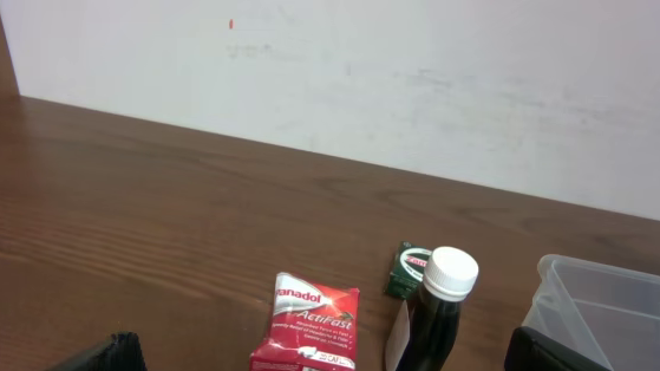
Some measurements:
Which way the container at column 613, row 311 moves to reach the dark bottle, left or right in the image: left.
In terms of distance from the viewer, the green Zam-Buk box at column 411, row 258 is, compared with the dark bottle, farther.
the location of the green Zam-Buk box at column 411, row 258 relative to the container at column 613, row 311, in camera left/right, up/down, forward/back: 13.1 centimetres left, 3.0 centimetres up and 8.8 centimetres forward
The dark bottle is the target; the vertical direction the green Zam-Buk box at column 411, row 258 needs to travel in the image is down.
